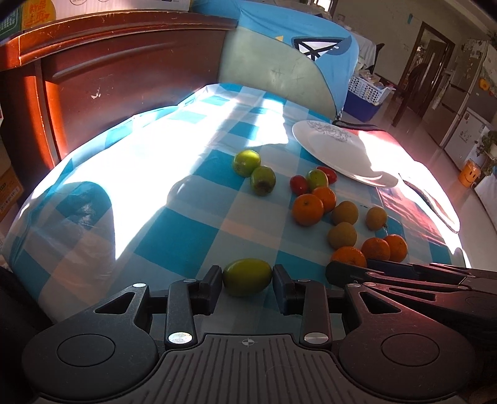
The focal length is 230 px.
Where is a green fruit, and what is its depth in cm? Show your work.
Pixel: (247, 275)
Endpoints: (244, 258), (251, 295)
Apparent size = √((251 − 244)² + (295 − 258)²) = 38 px
Physical size ≈ 2.6 cm
Depth = focal length × physical size / apparent size = 230 × 2.6 / 38 = 15.7 cm
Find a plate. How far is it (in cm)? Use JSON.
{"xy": [342, 152], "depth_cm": 37.5}
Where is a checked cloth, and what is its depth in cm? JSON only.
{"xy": [174, 230], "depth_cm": 19.9}
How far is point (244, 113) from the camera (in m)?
0.407
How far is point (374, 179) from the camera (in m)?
0.326
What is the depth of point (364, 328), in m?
0.061
